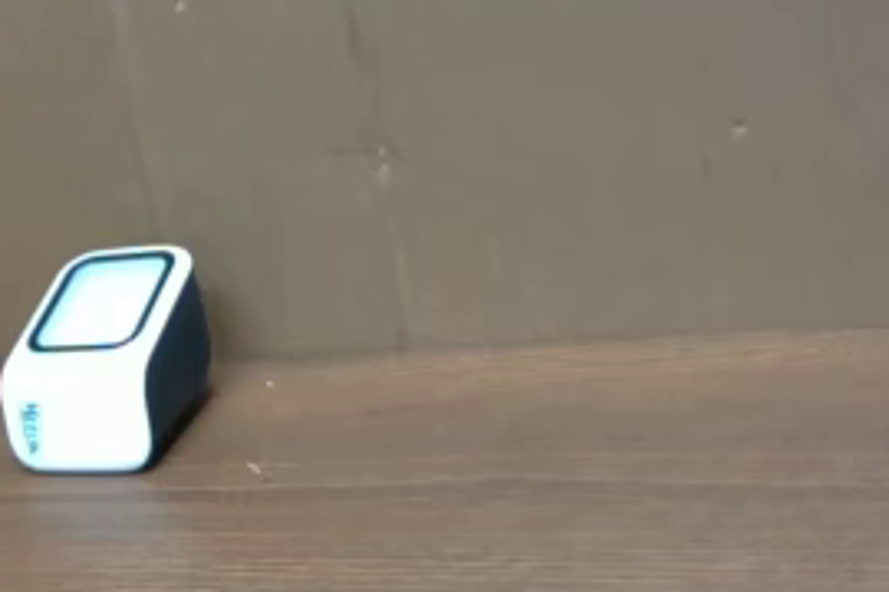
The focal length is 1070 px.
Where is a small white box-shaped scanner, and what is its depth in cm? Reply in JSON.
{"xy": [103, 389], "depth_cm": 56.2}
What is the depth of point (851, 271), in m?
0.569
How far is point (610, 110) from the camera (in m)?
0.570
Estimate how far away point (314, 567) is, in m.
0.465
